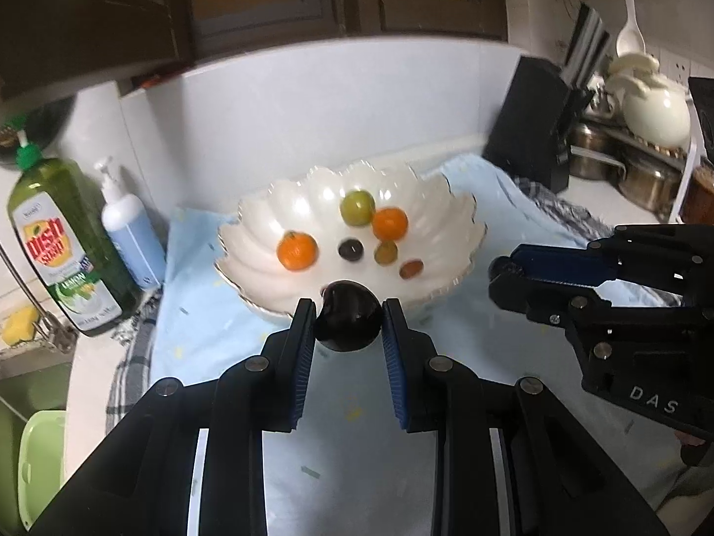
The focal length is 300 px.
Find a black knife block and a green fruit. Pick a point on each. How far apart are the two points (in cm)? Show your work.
Black knife block: at (528, 144), depth ~ 43.8 cm
Green fruit: at (358, 207), depth ~ 39.0 cm
Gap across the image ~ 31.8 cm
Depth gap = 43.8 - 39.0 = 4.8 cm
Distance = sqrt(gap across the image**2 + depth gap**2) = sqrt(31.8**2 + 4.8**2) = 32.2 cm
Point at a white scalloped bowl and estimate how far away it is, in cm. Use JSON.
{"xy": [443, 236], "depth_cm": 34.3}
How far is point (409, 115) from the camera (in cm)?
47.7
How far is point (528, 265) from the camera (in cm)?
14.0
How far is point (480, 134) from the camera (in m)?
0.568
